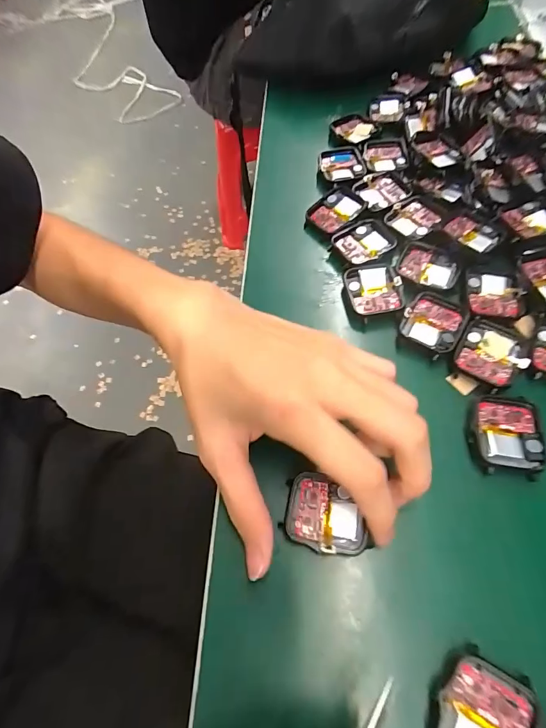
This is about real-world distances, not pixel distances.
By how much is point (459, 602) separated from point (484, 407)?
10.5cm

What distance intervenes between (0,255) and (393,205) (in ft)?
0.98

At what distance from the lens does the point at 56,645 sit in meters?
0.31

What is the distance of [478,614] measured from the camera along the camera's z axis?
7.58 inches

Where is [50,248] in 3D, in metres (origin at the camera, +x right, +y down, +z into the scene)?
(-0.182, -0.095, 0.312)

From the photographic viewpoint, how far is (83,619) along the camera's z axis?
32.6 cm

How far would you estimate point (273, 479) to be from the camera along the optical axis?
22.3cm

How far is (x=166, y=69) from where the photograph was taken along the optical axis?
1.79 m

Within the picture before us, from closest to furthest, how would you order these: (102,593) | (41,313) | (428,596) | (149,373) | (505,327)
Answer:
1. (428,596)
2. (505,327)
3. (102,593)
4. (149,373)
5. (41,313)

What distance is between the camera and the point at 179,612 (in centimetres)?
34.0

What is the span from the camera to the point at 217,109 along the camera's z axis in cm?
90.1

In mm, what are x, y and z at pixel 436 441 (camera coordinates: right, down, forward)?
(98, 46, 229)

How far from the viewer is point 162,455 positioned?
1.289 ft

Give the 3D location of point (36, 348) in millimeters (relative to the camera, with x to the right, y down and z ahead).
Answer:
(-723, -46, 1168)

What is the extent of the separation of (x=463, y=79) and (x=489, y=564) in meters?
0.42

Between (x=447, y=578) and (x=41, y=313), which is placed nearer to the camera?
(x=447, y=578)

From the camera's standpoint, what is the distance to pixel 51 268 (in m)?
0.30

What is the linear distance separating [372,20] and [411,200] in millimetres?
179

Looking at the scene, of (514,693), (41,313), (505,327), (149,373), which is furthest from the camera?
(41,313)

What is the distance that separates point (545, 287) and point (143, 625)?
410 millimetres

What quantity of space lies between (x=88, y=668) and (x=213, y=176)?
154.2 cm

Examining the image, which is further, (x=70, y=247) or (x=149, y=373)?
(x=149, y=373)

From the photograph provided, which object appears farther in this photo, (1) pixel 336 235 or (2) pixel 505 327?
(1) pixel 336 235
